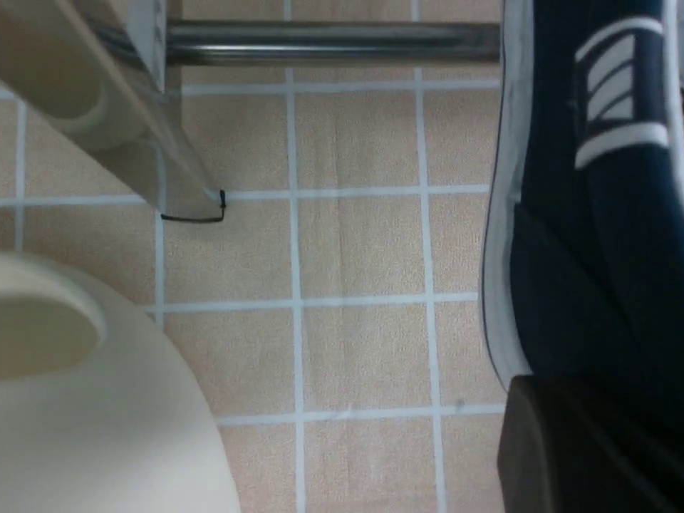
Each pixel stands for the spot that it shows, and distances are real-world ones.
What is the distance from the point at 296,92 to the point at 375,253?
67 mm

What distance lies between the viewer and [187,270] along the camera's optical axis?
0.739 feet

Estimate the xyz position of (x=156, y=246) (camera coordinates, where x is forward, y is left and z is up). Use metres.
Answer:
(0.225, 0.066, 0.003)

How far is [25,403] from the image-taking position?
0.548ft

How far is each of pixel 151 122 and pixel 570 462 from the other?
0.310 ft

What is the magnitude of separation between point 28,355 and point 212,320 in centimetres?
6.0

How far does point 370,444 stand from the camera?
224 mm

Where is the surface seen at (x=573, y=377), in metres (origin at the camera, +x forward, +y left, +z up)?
(0.107, -0.037, -0.020)

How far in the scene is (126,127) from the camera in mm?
124

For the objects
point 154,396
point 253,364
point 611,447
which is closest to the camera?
point 611,447

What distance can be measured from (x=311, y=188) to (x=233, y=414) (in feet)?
0.28

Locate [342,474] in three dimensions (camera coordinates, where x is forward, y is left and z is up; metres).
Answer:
(0.221, 0.000, -0.075)

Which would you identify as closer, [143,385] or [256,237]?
[143,385]

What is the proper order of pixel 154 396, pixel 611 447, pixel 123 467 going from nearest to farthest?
pixel 611 447 < pixel 123 467 < pixel 154 396

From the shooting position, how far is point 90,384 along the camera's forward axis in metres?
0.18

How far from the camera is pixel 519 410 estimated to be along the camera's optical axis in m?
0.11

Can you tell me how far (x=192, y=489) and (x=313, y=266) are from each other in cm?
8.6

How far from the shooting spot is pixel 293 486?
21.9 cm

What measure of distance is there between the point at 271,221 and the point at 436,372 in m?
0.08

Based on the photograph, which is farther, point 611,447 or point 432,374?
point 432,374

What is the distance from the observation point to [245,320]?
225mm

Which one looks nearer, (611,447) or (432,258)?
(611,447)

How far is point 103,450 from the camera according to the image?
6.68 inches
